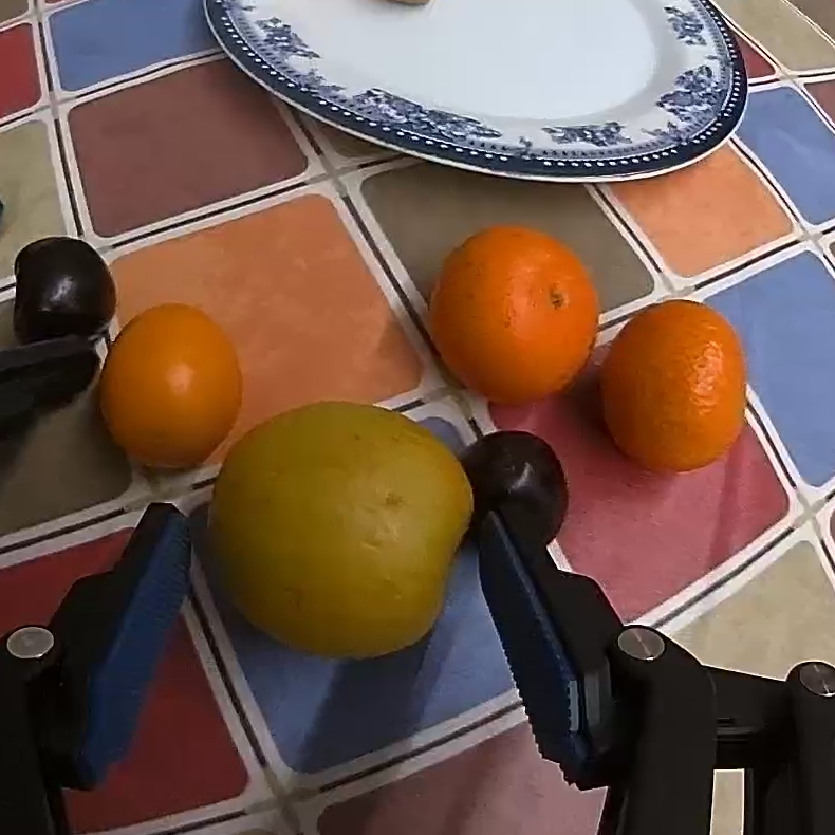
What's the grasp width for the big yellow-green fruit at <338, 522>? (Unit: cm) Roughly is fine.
4 centimeters.
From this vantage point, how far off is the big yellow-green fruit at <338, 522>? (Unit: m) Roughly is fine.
0.10 meters.
